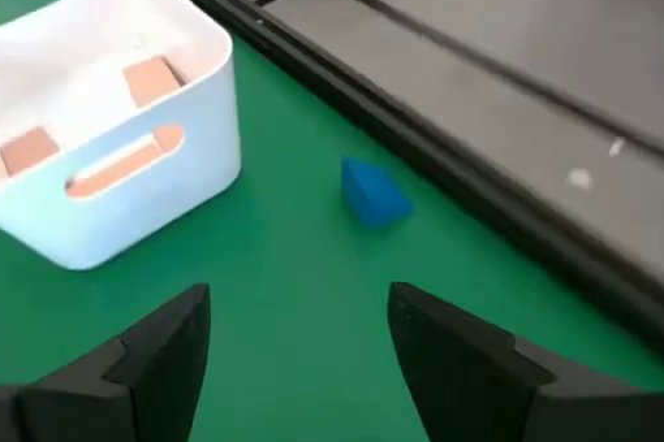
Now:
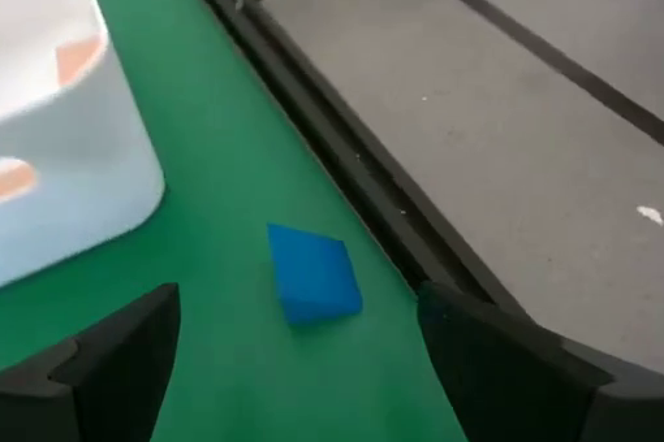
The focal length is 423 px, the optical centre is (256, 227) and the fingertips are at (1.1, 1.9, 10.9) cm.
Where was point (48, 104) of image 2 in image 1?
[204, 83]
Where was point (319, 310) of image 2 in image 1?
[384, 214]
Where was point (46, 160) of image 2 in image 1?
[193, 127]
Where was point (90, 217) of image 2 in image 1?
[200, 178]
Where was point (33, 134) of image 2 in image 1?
[190, 106]
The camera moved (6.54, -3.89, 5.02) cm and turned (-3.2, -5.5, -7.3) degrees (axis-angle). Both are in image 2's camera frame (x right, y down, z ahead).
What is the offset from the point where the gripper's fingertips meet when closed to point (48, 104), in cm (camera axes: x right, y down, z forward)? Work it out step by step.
In image 1: (204, 83)
Lens distortion: small
Without the rotation = (204, 83) rotated by (3.2, 5.5, 7.3) degrees = (265, 54)
Parallax in x = 265 - 48 = 217 px
Pixels from centre = 265 - 256 = 9 px
Depth = (focal length × move right - pixels from centre × move ahead) / parallax = (423 × 6.54 - 9 × 5.02) / 217 = (2766.42 - 45.18) / 217 = 2721.24 / 217 = 12.5 cm
Right of the camera = (x - centre x) × depth / focal length = (48 - 256) × 12.5 / 423 = -6.1 cm
Down from the camera = (y - centre y) × depth / focal length = (104 - 227) × 12.5 / 423 = -3.6 cm
Offset = (right, down, depth) - fingertips = (-6.1, -3.6, 12.5) - (1.1, 1.9, 10.9) = (-7.2, -5.5, 1.6) cm
Would closing now pinch that exact spot? no
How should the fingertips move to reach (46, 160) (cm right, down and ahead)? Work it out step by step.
In image 1: (193, 127)
Lens distortion: small
Without the rotation = (193, 127) rotated by (3.2, 5.5, 7.3) degrees = (248, 98)
Parallax in x = 248 - 46 = 202 px
Pixels from centre = 248 - 256 = -8 px
Depth = (focal length × move right - pixels from centre × move ahead) / parallax = (423 × 6.54 - (-8) × 5.02) / 202 = (2766.42 - (-40.16)) / 202 = 2806.58 / 202 = 13.9 cm
Right of the camera = (x - centre x) × depth / focal length = (46 - 256) × 13.9 / 423 = -6.9 cm
Down from the camera = (y - centre y) × depth / focal length = (160 - 227) × 13.9 / 423 = -2.2 cm
Offset = (right, down, depth) - fingertips = (-6.9, -2.2, 13.9) - (1.1, 1.9, 10.9) = (-8.0, -4.1, 3.0) cm
Would closing now pinch that exact spot? no
